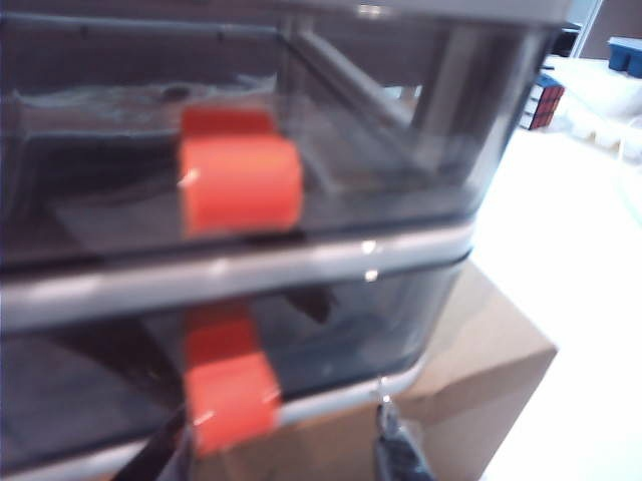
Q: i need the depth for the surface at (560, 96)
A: Estimated at 62.9 centimetres.
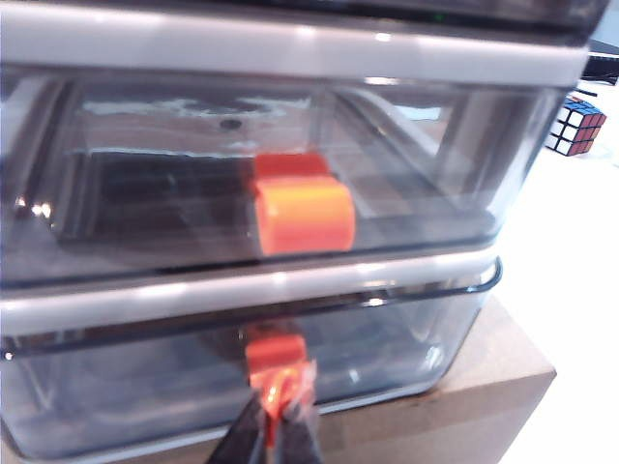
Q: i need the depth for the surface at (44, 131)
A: Estimated at 7.1 centimetres.
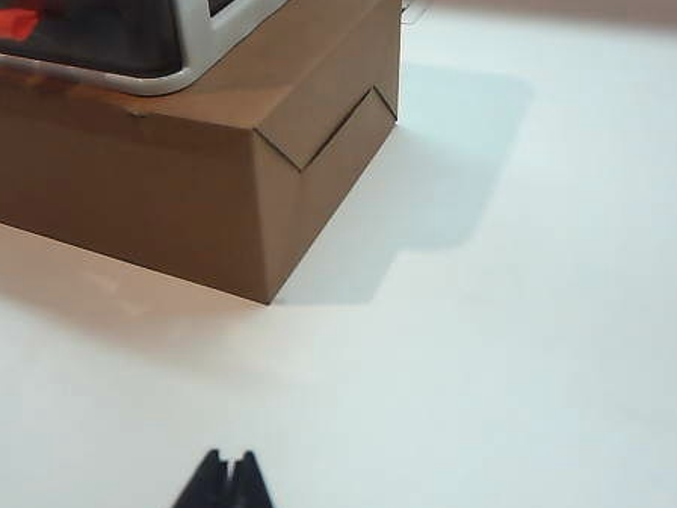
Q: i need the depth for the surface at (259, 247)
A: Estimated at 29.1 centimetres.
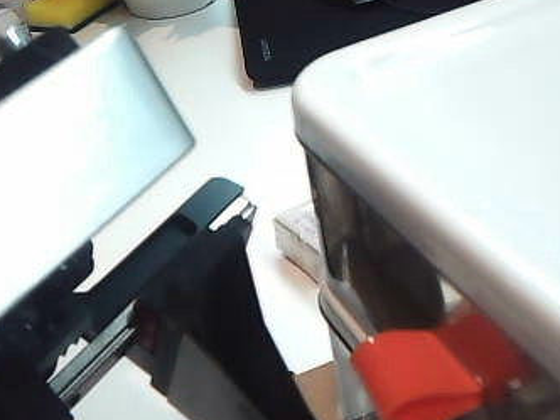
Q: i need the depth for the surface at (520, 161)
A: Estimated at 12.3 centimetres.
